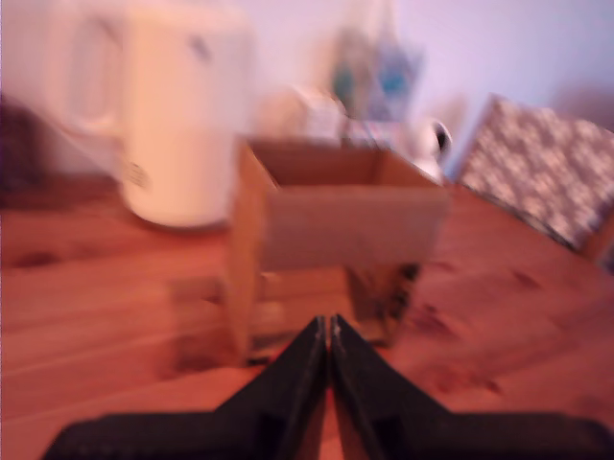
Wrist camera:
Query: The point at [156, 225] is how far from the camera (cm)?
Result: 53.6
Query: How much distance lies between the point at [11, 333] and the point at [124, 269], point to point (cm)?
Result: 11.7
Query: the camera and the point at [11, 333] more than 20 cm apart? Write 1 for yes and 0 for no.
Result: 1
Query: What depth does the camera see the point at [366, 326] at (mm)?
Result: 423
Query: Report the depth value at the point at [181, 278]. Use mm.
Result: 457
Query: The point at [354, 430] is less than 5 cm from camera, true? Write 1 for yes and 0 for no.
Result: 0
